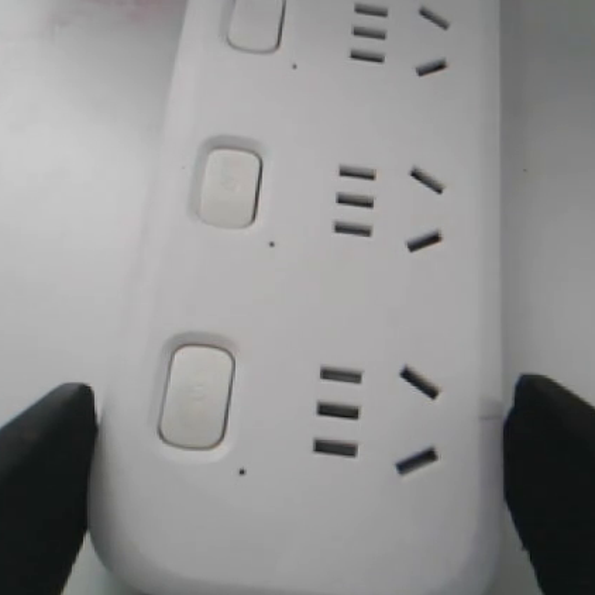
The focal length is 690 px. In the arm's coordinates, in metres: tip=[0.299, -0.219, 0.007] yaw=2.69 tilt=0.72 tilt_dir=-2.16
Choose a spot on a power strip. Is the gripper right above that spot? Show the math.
Power strip: pixel (312, 291)
Going straight down, the gripper lands at: (304, 458)
Offset right in the picture: about -0.001 m
Offset up in the picture: about 0.026 m
Picture right, in the arm's axes = (cos(yaw), sin(yaw)) = (cos(2.69), sin(2.69)) = (-0.900, 0.436)
Picture up, in the arm's axes = (-sin(yaw), cos(yaw)) = (-0.436, -0.900)
Move = offset right * picture right + offset up * picture up = -0.001 * (-0.900, 0.436) + 0.026 * (-0.436, -0.900) = (-0.010, -0.024) m
New position = tip + move = (0.299, -0.219) + (-0.010, -0.024) = (0.289, -0.243) m
Length of the move = sqrt((-0.010)^2 + (-0.024)^2) = 0.026 m
Lined up (within 0.02 m)? 0.026 >= 0.02, so no
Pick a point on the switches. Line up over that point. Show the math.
Switches: pixel (229, 183)
Going straight down, the gripper lands at: (304, 458)
Offset right in the picture: about -0.015 m
Offset up in the picture: about 0.047 m
Picture right, in the arm's axes = (cos(yaw), sin(yaw)) = (cos(2.69), sin(2.69)) = (-0.900, 0.436)
Picture up, in the arm's axes = (-sin(yaw), cos(yaw)) = (-0.436, -0.900)
Move = offset right * picture right + offset up * picture up = -0.015 * (-0.900, 0.436) + 0.047 * (-0.436, -0.900) = (-0.007, -0.049) m
New position = tip + move = (0.299, -0.219) + (-0.007, -0.049) = (0.292, -0.268) m
Length of the move = sqrt((-0.007)^2 + (-0.049)^2) = 0.049 m
Lined up before moving (within 0.02 m)? 0.049 >= 0.02, so no
